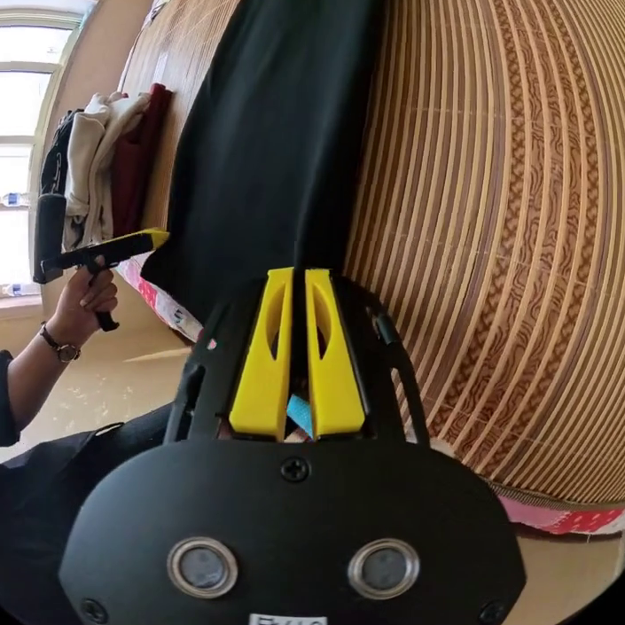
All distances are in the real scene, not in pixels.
How distant is the point at (480, 191) from the point at (371, 74)? Tell me briefly.
Answer: Looks like 4.7 in.
i need the depth for the point at (142, 381)
Answer in a sentence.
Answer: I'd estimate 46.2 in.
Please report the distance between the lens and the point at (477, 204). Tell me briefly.
Answer: Roughly 4.6 in from the viewpoint.
In this image, is the point at (494, 392) over 8 in away from the camera? Answer yes or no.
Answer: no
So how far away from us is the point at (371, 74) in this picture? Tell me briefly.
Answer: Around 5.1 in.
How far back from the lens is the point at (488, 350)? Tell me briefly.
Answer: Roughly 5.0 in from the viewpoint.
